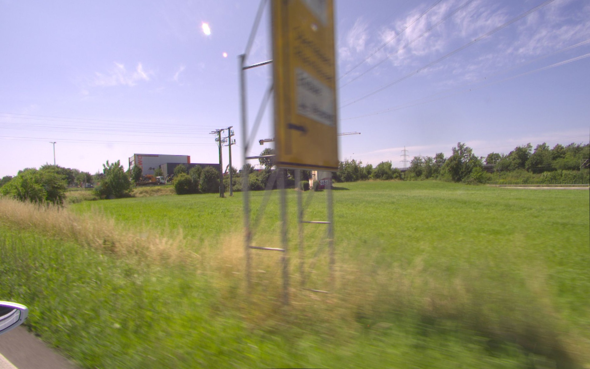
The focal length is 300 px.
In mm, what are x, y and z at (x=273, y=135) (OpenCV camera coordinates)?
(-225, -535, 3046)

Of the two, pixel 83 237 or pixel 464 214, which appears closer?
pixel 83 237

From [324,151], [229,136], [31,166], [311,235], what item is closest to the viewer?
[324,151]

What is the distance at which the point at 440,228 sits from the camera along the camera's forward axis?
54.4 ft

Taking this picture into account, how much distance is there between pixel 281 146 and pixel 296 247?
30.5ft

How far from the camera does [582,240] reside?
41.5 ft

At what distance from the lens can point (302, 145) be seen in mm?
3543

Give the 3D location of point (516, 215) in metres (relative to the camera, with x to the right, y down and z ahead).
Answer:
(15.60, 1.72, 21.27)

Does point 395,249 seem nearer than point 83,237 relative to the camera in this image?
No

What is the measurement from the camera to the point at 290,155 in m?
3.37

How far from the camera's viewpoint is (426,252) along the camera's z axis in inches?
436

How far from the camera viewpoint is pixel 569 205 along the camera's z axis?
27.4 m

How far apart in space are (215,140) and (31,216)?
55527mm

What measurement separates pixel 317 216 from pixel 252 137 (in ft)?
68.1

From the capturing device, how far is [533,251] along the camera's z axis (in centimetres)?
1071

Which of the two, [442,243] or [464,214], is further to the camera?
[464,214]

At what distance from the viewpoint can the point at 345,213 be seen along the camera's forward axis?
83.6 ft

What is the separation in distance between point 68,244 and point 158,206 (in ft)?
110

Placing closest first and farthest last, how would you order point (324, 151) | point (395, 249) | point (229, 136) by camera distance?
1. point (324, 151)
2. point (395, 249)
3. point (229, 136)

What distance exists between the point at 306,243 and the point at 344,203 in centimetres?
2442

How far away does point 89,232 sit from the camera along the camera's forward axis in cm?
789

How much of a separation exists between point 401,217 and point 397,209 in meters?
4.28

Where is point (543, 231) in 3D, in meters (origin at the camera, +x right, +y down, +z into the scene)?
(12.29, 1.98, 14.95)
